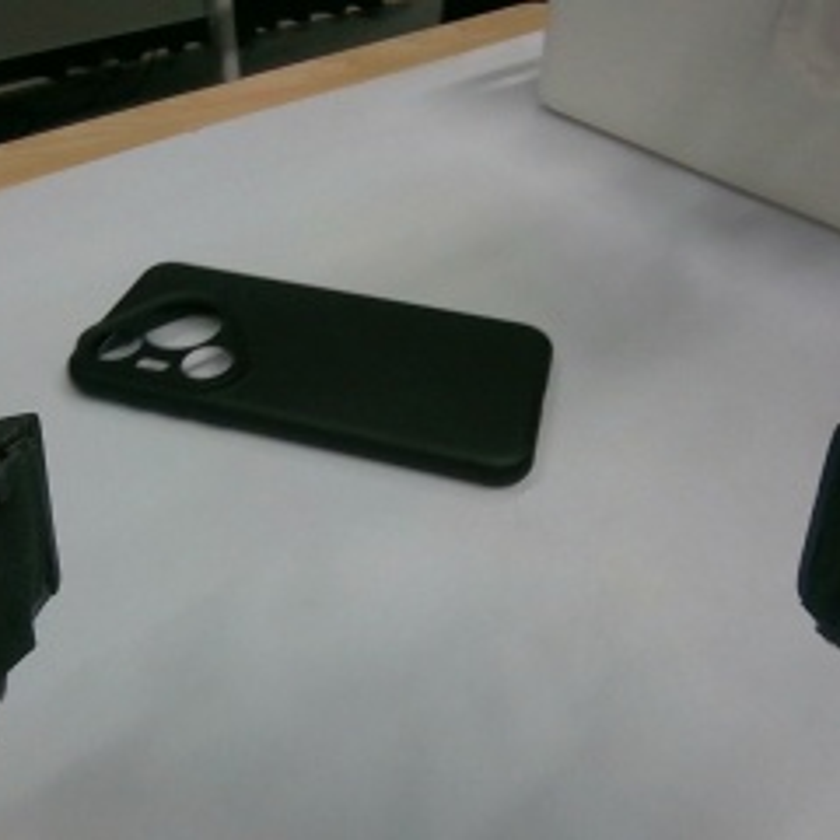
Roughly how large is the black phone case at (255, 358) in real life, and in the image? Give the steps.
Physical size: about 16.0 cm
Opposite edges: (93, 329), (540, 410)
Size in the image = sqrt((540 - 93)^2 + (410 - 329)^2) = 454 px
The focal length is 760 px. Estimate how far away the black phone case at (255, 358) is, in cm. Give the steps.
Distance = focal length * physical size / size in the image = 760 * 16.0 / 454 = 26.8 cm
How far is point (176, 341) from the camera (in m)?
0.274
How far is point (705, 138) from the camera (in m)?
0.372
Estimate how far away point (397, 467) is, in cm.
24.4
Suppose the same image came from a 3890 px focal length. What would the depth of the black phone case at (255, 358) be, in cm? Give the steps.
Distance = focal length * physical size / size in the image = 3890 * 16.0 / 454 = 137.1 cm
